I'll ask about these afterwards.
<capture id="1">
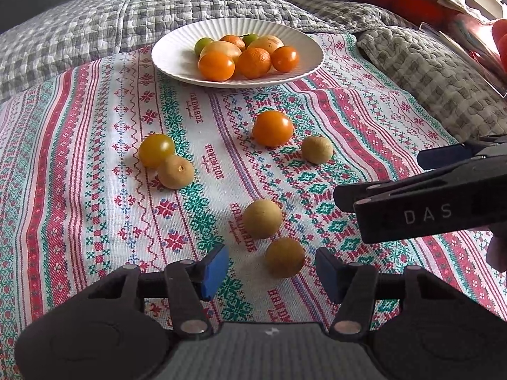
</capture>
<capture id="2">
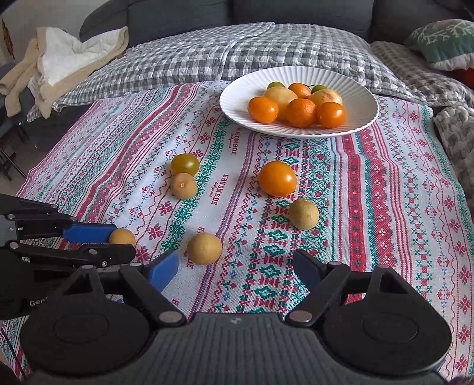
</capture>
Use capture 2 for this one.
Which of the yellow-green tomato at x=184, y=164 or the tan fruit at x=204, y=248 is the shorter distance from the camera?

tan fruit

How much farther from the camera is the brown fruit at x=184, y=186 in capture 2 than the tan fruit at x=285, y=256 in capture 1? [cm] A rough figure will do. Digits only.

6

